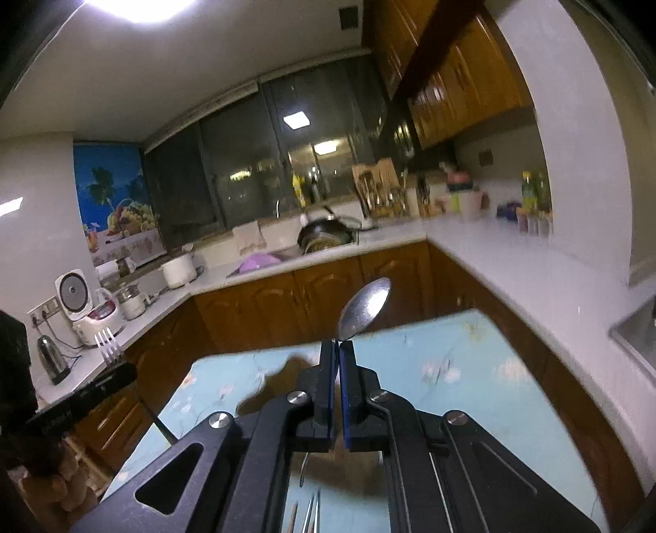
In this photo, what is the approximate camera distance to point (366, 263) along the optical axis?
1.269m

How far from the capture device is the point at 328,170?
70.60 inches

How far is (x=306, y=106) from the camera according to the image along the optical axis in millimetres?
1638

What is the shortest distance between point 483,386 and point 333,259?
1007 millimetres

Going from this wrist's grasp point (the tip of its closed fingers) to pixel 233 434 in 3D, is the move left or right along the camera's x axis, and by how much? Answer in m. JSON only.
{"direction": "left", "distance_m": 0.031}

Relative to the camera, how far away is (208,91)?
1.433 meters

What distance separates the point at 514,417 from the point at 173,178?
2630mm

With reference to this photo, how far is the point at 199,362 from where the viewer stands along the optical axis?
64.9 centimetres

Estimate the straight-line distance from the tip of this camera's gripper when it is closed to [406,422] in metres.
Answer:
0.069

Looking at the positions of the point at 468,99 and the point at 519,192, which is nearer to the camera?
the point at 468,99

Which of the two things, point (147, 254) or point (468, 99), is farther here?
point (147, 254)

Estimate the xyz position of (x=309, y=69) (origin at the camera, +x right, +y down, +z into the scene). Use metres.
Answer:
(-0.189, -1.702, 1.504)

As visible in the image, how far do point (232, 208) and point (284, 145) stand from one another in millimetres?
672

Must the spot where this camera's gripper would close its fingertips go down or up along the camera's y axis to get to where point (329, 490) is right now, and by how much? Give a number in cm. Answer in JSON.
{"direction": "down", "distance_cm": 24.1}

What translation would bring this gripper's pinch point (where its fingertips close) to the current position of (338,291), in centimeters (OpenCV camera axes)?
(2.8, 1.9, 120.1)

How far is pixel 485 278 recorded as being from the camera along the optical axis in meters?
0.583

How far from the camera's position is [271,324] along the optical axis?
143.3cm

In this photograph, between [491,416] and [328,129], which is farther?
[328,129]

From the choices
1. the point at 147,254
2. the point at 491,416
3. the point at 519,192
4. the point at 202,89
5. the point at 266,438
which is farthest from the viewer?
the point at 147,254

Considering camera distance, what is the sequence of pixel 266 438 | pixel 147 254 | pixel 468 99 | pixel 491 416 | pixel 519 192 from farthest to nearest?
1. pixel 147 254
2. pixel 519 192
3. pixel 468 99
4. pixel 491 416
5. pixel 266 438

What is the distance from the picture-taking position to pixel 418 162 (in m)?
1.718

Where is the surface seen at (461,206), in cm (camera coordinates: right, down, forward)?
(66.9, -38.6, 116.6)

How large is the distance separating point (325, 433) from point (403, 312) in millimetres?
1348

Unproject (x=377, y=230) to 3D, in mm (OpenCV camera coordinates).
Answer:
(264, -299, 1483)

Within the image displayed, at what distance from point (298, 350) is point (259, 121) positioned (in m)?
1.892

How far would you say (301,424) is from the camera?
0.232 ft

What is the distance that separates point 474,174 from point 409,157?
51.9 centimetres
